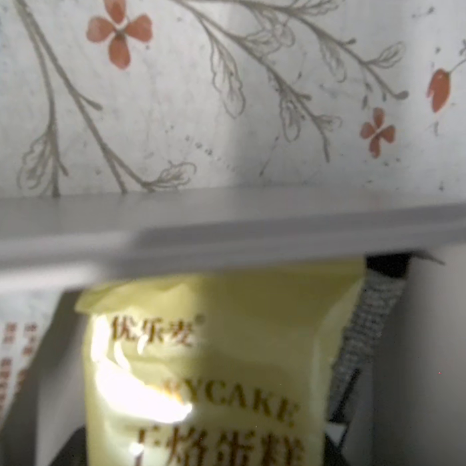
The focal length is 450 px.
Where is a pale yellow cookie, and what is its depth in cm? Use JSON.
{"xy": [206, 393], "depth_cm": 6.7}
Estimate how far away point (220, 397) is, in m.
0.067
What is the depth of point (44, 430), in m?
0.096
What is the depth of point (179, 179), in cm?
10.9
